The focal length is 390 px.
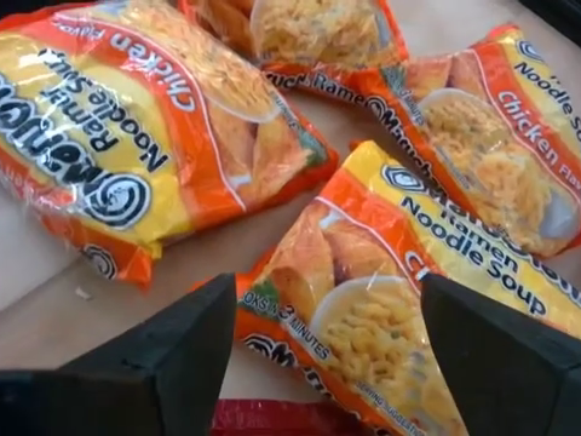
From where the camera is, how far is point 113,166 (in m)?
0.13

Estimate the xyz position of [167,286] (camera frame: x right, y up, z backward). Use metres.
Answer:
(-0.046, -0.026, -0.147)

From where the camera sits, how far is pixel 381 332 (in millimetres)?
125

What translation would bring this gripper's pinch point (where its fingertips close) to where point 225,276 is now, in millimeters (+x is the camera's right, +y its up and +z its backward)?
(-28, 5, 8)

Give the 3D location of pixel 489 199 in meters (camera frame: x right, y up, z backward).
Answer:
(0.092, 0.009, -0.179)

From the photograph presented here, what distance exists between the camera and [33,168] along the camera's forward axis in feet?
0.41

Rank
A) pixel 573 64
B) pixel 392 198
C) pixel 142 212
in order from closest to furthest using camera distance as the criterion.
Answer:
pixel 142 212
pixel 392 198
pixel 573 64

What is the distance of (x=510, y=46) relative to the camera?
21.2cm

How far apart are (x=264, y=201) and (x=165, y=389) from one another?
0.319ft

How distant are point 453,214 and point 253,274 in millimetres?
88

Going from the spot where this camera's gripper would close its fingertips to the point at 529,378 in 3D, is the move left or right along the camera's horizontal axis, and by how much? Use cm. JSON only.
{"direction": "right", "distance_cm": 2.8}

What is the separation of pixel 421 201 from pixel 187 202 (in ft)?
0.31

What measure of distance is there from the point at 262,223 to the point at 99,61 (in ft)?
0.29

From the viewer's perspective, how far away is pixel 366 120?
223 millimetres

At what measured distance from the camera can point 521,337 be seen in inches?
2.67

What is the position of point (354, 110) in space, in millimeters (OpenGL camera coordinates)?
(36, 61, -224)

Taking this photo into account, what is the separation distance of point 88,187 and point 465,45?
294mm

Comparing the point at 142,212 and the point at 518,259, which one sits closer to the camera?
the point at 142,212

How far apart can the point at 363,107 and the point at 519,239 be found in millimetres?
110

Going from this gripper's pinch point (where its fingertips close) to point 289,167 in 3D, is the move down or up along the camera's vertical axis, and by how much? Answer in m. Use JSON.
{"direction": "up", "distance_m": 0.041}

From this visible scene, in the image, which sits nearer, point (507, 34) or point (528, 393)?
point (528, 393)

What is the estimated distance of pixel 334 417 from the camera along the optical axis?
0.13 metres

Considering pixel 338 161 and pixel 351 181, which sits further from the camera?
pixel 338 161

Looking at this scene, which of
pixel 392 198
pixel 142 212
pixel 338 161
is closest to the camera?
pixel 142 212

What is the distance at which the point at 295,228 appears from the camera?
14.3 centimetres

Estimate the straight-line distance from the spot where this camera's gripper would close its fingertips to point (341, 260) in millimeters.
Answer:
25

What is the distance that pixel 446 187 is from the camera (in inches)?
7.37
